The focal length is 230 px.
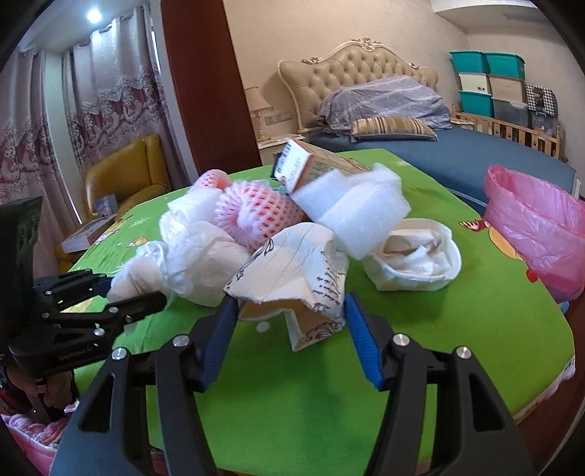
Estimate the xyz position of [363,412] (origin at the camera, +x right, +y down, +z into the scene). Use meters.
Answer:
(0.039, 0.093, 0.092)

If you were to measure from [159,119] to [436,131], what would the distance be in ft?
7.547

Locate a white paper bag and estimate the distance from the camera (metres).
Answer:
[417, 256], 0.146 metres

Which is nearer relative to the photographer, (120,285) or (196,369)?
(196,369)

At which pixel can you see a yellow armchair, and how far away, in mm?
(124, 176), 1364 mm

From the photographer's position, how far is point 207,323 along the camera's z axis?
88 mm

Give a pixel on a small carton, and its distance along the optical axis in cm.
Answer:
(311, 165), 21.0 cm

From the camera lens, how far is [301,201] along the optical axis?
0.693 ft

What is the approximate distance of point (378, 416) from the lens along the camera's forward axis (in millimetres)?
87

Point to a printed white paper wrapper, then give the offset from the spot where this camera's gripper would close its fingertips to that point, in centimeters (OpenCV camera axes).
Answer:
[296,264], offset (0.1, -2.5, -1.3)

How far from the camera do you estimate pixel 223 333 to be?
0.295 feet

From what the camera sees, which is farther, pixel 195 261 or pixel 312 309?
pixel 195 261

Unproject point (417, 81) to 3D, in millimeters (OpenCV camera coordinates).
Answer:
(1505, -1913, 1873)

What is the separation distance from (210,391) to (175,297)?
11.5 centimetres

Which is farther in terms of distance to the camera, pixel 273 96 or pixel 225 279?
pixel 273 96

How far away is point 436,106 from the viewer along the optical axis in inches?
57.82

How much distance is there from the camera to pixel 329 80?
172.3 cm

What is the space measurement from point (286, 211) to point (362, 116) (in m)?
1.682

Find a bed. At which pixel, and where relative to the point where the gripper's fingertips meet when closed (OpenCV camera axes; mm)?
(421,147), offset (691, -541, 862)

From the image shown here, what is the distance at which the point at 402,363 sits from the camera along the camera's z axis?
0.204ft

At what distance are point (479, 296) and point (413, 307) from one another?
6.1cm

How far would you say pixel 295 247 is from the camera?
0.122 meters

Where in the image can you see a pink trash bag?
[538, 227]
